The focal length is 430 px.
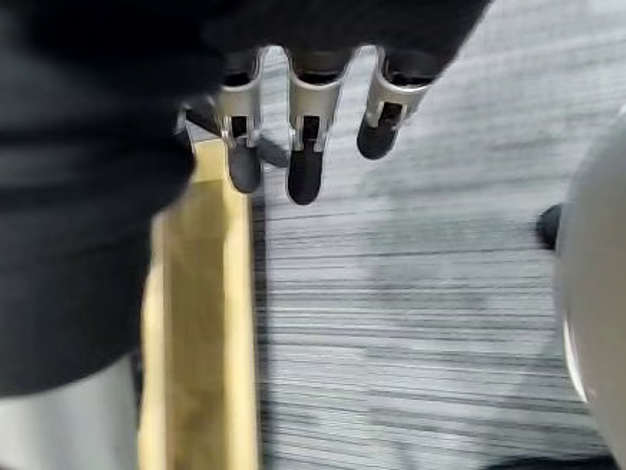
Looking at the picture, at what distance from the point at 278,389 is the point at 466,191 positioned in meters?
0.38

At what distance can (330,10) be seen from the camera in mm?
60

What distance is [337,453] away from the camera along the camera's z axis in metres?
0.62

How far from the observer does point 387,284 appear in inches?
23.55

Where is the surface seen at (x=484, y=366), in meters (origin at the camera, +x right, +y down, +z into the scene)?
(0.206, 0.157, 0.553)

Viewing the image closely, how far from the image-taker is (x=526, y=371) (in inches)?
21.14

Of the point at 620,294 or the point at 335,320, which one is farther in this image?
the point at 335,320

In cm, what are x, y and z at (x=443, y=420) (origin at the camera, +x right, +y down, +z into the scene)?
(16.0, 23.0, 57.0)

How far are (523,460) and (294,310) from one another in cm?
32.7

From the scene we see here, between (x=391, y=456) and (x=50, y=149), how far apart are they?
63.4cm

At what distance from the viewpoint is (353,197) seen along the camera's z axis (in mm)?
619

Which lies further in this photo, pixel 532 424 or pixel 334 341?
pixel 334 341

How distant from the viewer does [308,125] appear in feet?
0.47

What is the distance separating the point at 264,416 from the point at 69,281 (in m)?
0.66

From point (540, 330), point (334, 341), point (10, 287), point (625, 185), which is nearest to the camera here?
point (10, 287)

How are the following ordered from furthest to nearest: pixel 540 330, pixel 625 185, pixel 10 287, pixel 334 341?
pixel 334 341 → pixel 540 330 → pixel 625 185 → pixel 10 287

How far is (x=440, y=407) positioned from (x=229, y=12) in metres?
0.60

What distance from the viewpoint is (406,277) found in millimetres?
590

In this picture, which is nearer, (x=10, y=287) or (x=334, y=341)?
(x=10, y=287)

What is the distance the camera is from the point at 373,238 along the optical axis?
607mm

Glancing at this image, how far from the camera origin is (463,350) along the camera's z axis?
563mm

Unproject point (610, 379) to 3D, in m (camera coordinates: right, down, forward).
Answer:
(0.100, 0.048, 0.158)

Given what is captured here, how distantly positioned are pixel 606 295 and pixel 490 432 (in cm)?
46.4
